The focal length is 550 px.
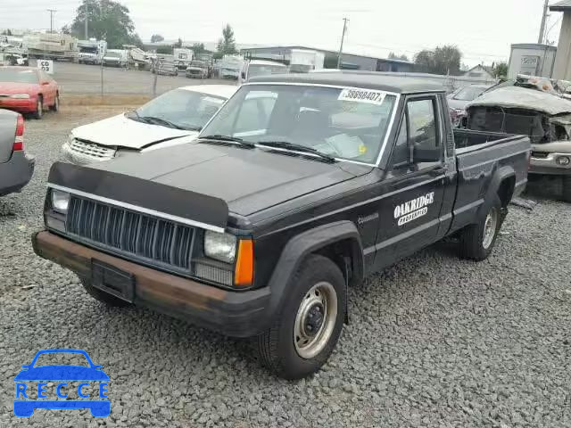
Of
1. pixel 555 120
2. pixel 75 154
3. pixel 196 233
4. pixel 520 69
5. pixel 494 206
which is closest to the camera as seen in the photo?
pixel 196 233

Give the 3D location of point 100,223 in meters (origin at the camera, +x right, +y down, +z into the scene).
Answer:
(-1.17, 0.06, 3.49)

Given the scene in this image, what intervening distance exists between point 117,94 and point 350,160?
21.5 m

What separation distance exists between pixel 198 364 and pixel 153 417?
59cm

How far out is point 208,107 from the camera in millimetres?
8578

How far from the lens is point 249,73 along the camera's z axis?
1856 centimetres

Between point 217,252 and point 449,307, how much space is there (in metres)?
2.61

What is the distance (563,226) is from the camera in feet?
26.4

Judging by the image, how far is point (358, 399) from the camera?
3402 mm

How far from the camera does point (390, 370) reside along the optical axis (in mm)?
3738

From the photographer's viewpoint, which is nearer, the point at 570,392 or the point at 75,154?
the point at 570,392

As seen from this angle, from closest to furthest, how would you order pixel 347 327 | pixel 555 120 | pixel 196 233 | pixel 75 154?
pixel 196 233
pixel 347 327
pixel 75 154
pixel 555 120

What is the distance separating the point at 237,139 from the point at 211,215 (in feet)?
5.20

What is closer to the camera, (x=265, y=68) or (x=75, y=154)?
(x=75, y=154)

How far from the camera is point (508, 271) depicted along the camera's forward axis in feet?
19.3

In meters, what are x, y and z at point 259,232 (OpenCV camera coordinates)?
(-0.14, 0.10, 3.02)

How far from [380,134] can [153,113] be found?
5289 mm

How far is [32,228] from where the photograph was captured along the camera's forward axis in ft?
20.0

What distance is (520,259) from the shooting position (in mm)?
6340

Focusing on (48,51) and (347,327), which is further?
(48,51)

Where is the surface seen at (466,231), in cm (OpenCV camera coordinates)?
(192, 18, 584)

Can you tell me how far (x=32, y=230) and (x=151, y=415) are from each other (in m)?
3.71

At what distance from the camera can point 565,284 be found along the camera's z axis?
562 cm
